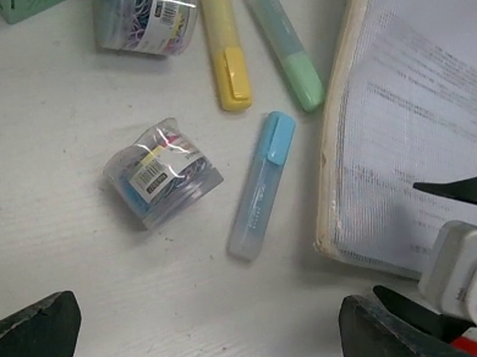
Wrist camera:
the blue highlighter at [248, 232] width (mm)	24
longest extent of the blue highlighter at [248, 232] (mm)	116
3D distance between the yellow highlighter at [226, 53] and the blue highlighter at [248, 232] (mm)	134
